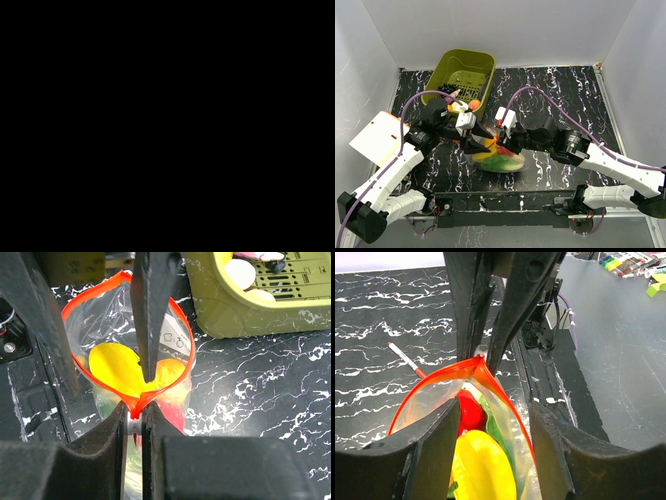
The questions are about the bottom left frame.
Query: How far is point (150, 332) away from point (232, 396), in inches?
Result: About 13.8 in
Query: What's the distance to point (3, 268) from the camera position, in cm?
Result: About 9.0 cm
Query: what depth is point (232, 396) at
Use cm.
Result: About 44.8 cm
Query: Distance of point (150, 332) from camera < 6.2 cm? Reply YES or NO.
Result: NO
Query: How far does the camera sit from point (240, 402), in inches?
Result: About 17.6 in
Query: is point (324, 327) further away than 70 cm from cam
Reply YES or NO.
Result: NO
